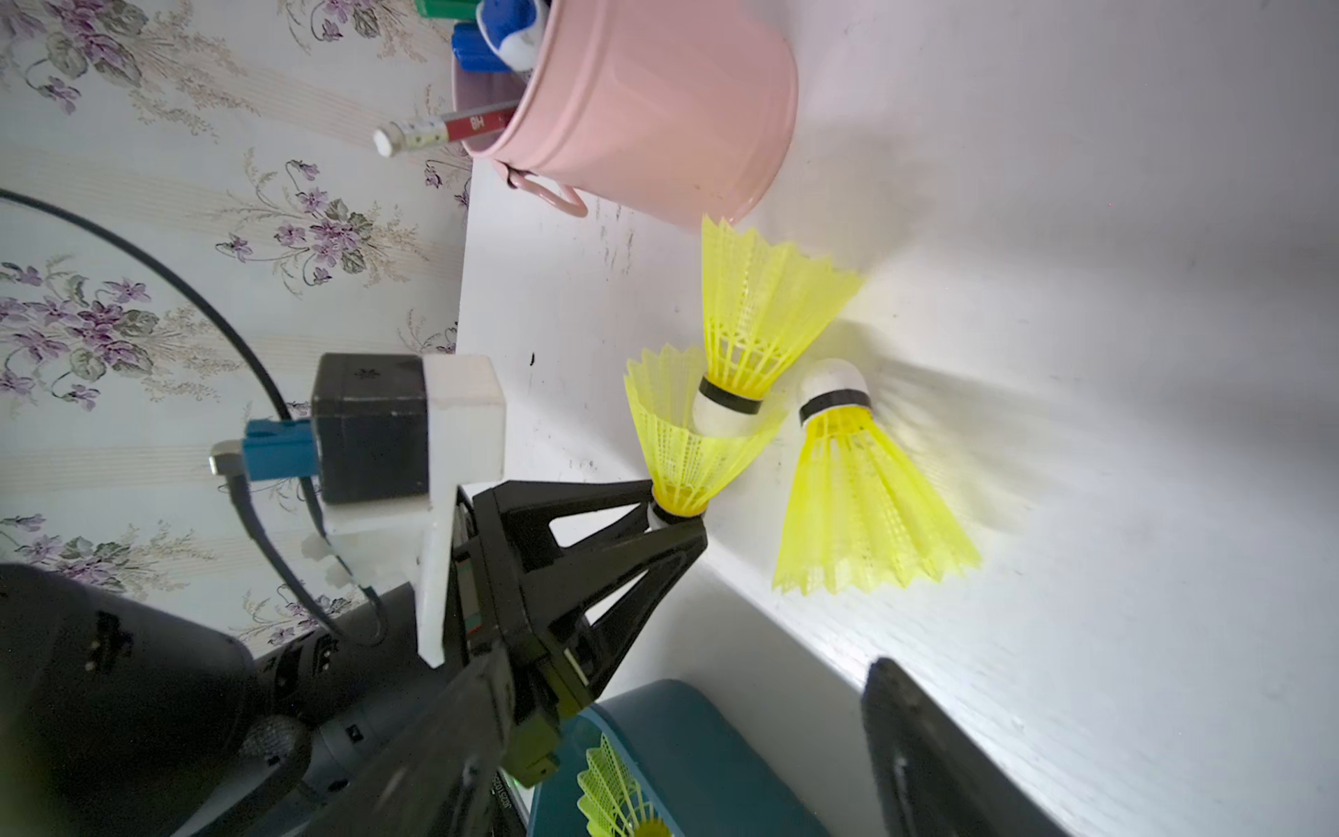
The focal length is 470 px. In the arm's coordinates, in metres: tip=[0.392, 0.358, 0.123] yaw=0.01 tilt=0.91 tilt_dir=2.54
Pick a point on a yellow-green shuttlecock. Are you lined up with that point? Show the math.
Yellow-green shuttlecock: at (694, 463)
Spot straight below the gripper: (888, 572)
Gap right in the picture: about -0.062 m
Gap up in the picture: about 0.034 m
Picture right, in the arm's axes = (cos(yaw), sin(yaw)) = (cos(0.01), sin(0.01)) = (1.000, 0.010)
Picture up, in the arm's axes = (-sin(yaw), cos(yaw)) = (-0.010, 1.000)
Move = gap right * picture right + gap up * picture up = -0.062 * (1.000, 0.010) + 0.034 * (-0.010, 1.000) = (-0.062, 0.033) m
New position = tip + move = (0.392, 0.358) + (-0.062, 0.033) = (0.330, 0.391) m
Distance to move = sqrt((-0.062)^2 + 0.033^2) = 0.070 m
Lined up (within 0.02 m)? 0.070 >= 0.02, so no
